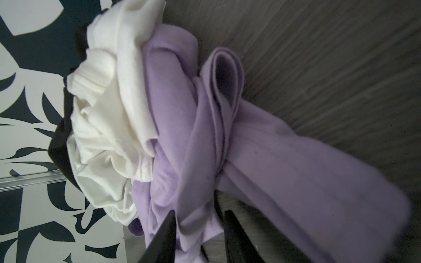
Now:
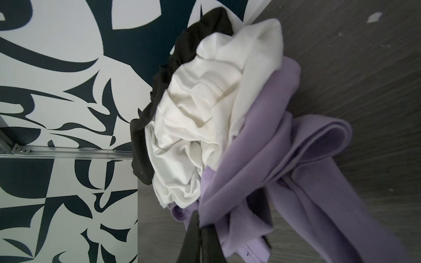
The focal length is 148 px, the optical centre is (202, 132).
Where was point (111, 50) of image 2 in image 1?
[25, 60]
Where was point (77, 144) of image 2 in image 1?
[45, 168]
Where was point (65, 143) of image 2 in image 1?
[30, 169]
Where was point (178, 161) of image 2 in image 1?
[99, 176]
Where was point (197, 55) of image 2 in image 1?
[89, 47]
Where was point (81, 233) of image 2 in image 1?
[65, 260]
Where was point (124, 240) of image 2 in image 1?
[114, 256]
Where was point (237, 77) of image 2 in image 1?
[112, 65]
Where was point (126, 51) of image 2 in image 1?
[45, 59]
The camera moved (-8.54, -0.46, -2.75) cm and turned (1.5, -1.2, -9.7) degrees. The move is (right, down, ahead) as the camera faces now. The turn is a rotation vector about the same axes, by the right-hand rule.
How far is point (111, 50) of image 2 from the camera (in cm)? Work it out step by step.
Match in image 1: (25, 60)
Lens distortion: small, but non-square pixels can throw off triangulation
Depth ≈ 26.9 cm
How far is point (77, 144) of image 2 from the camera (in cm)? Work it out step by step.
Match in image 1: (45, 168)
Lens distortion: small
Corrected for the turn = (45, 168) rotated by (-1.5, 1.2, 9.7) degrees = (47, 145)
Shift in x = 47 − 77 = -30 px
Pixels from centre = 47 − 202 = -155 px
Depth = (focal length × move right − pixels from centre × move ahead) / shift = (148 × (-8.54) − (-155) × (-2.75)) / (-30) = (-1263.92 − 426.25) / (-30) = -1690.17 / (-30) = 56.3 cm
